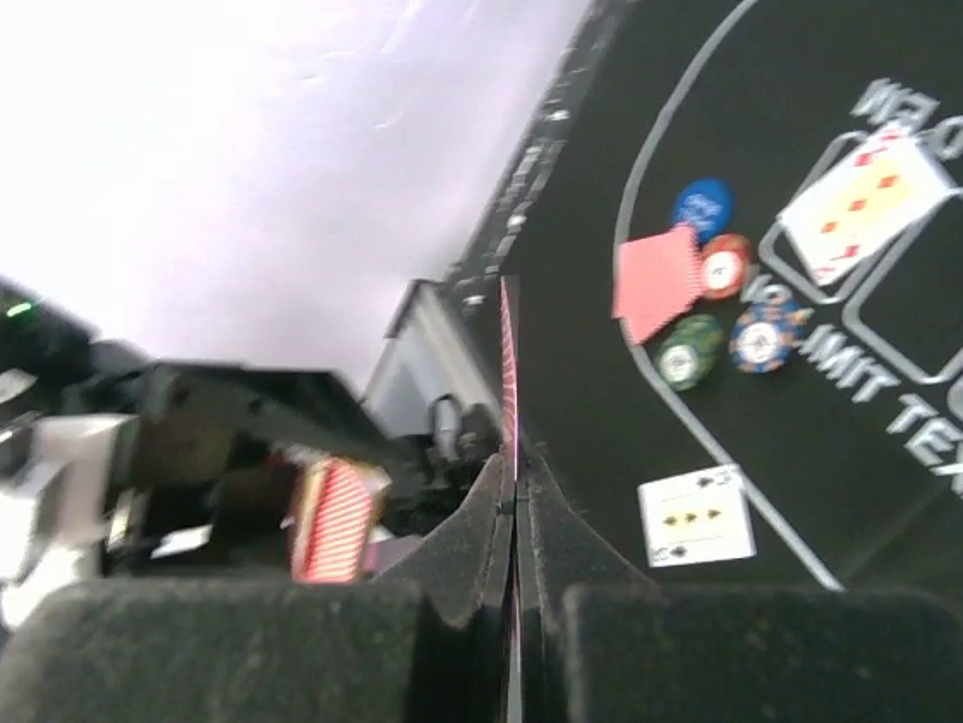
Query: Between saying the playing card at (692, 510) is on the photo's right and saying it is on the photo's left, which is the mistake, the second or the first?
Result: The second
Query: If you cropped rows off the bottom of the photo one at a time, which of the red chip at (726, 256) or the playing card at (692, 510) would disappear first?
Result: The playing card
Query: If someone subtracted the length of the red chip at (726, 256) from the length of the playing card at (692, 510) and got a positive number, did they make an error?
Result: No
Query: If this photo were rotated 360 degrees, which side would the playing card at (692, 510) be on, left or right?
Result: Right
